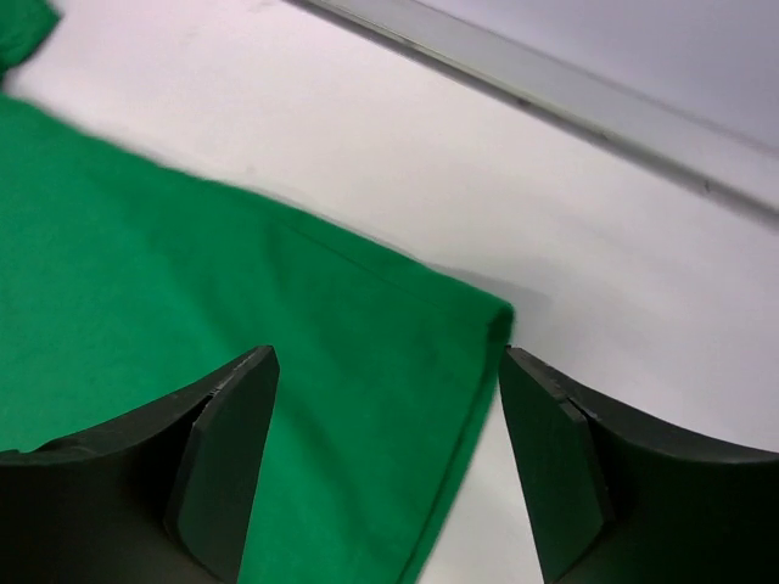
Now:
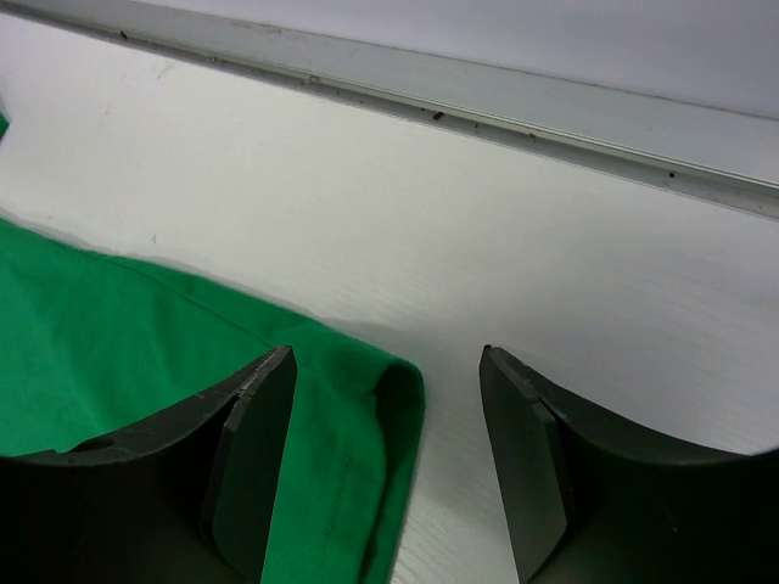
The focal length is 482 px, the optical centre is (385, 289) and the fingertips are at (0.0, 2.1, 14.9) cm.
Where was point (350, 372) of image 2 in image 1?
[464, 308]
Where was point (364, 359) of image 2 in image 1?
[478, 300]
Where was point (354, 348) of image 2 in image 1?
[467, 290]
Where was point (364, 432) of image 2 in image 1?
[465, 354]
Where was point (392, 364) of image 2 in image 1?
[503, 306]
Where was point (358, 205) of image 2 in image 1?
[455, 168]
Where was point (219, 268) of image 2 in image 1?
[322, 206]
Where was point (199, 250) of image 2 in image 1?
[300, 186]
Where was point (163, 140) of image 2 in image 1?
[258, 75]
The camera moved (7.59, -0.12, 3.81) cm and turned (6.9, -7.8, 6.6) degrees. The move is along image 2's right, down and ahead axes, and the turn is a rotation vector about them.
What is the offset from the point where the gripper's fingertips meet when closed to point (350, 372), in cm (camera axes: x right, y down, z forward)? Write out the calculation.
In image 1: (464, 308)
Lens distortion: small
Corrected for the turn = (464, 308) rotated by (-6.9, 7.8, -6.6) degrees = (540, 355)
Parallax in x = 540 - 350 = 190 px
Pixels from centre = 540 - 385 = 155 px
Depth = (focal length × move right - pixels from centre × move ahead) / parallax = (482 × 7.59 - 155 × 3.81) / 190 = (3658.38 - 590.55) / 190 = 3067.83 / 190 = 16.1 cm
Right of the camera = (x - centre x) × depth / focal length = (350 - 385) × 16.1 / 482 = -1.2 cm
Down from the camera = (y - centre y) × depth / focal length = (372 - 289) × 16.1 / 482 = 2.8 cm
Offset = (right, down, depth) - fingertips = (-1.2, 2.8, 16.1) - (0.0, 2.1, 14.9) = (-1.2, 0.7, 1.2) cm
Between the fingers? maybe
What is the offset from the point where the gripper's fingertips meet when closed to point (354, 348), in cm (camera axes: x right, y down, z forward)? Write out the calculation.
In image 1: (467, 290)
Lens distortion: small
Corrected for the turn = (467, 290) rotated by (-6.9, 7.8, -6.6) degrees = (540, 336)
Parallax in x = 540 - 354 = 186 px
Pixels from centre = 540 - 385 = 155 px
Depth = (focal length × move right - pixels from centre × move ahead) / parallax = (482 × 7.59 - 155 × 3.81) / 186 = (3658.38 - 590.55) / 186 = 3067.83 / 186 = 16.5 cm
Right of the camera = (x - centre x) × depth / focal length = (354 - 385) × 16.5 / 482 = -1.1 cm
Down from the camera = (y - centre y) × depth / focal length = (348 - 289) × 16.5 / 482 = 2.0 cm
Offset = (right, down, depth) - fingertips = (-1.1, 2.0, 16.5) - (0.0, 2.1, 14.9) = (-1.1, -0.1, 1.6) cm
Between the fingers? maybe
